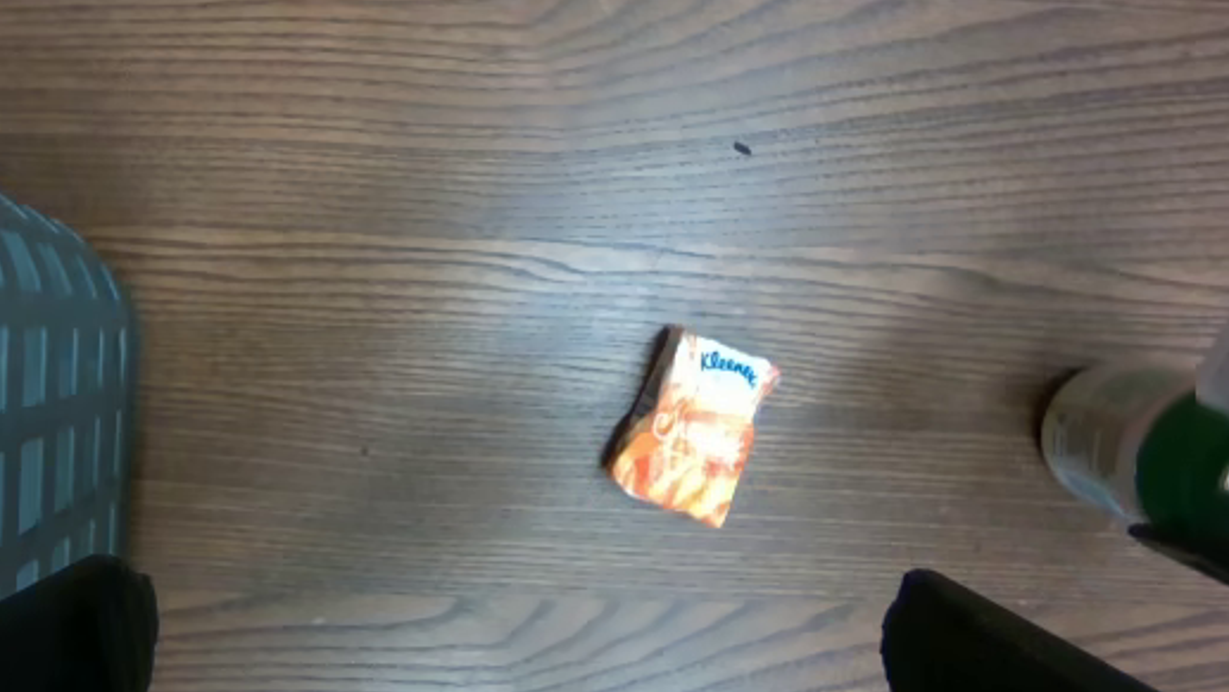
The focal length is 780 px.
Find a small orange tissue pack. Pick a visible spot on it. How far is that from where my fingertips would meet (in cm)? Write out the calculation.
Where the fingertips would meet: pixel (506, 604), depth ≈ 9.5 cm
Small orange tissue pack: pixel (688, 431), depth ≈ 32.3 cm
Forward = object depth - fingertip depth = 32.3 - 9.5 = 22.8 cm
Right of the fingertips ≈ 7.4 cm
Down from the fingertips ≈ 0.9 cm
Distance = √(forward² + right² + down²) = √(22.8² + 7.4² + 0.9²) = 24.0 cm
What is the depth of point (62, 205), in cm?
34.2
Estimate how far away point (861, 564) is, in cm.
35.9
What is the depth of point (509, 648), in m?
0.35
